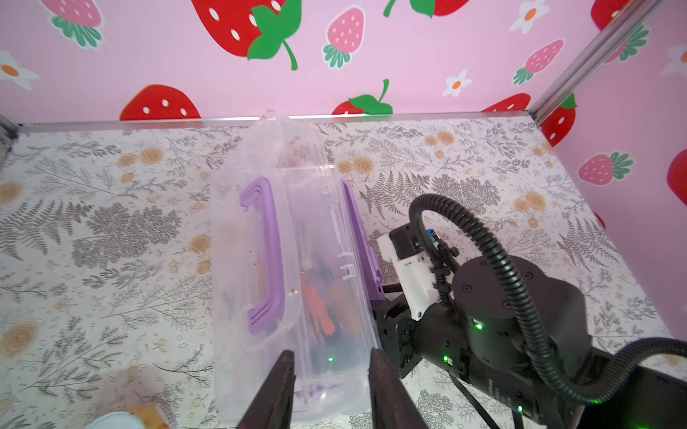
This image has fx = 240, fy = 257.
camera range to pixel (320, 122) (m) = 0.535
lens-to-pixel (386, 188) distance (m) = 0.477
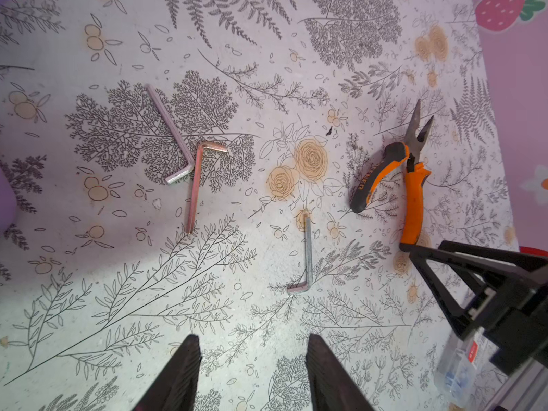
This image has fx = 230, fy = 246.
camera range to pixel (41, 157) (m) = 0.133
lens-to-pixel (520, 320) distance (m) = 0.185
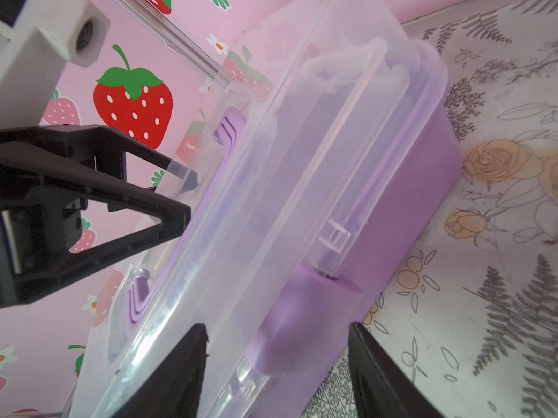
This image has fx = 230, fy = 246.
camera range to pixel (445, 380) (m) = 0.122
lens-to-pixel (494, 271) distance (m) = 0.123
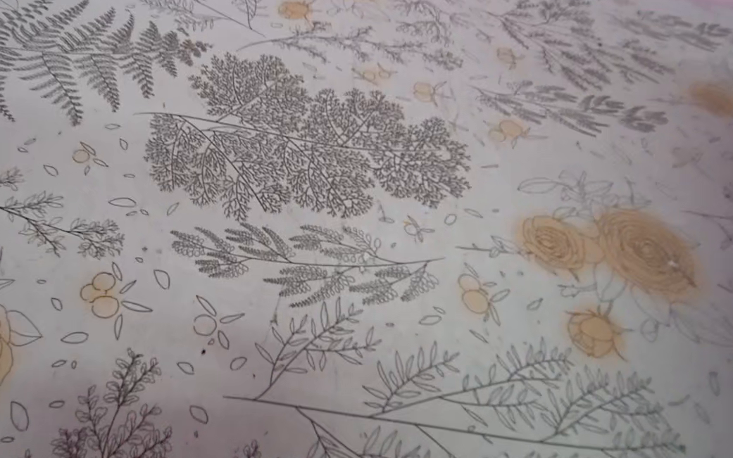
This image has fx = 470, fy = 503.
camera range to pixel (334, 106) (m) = 0.248
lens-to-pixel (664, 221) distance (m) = 0.261
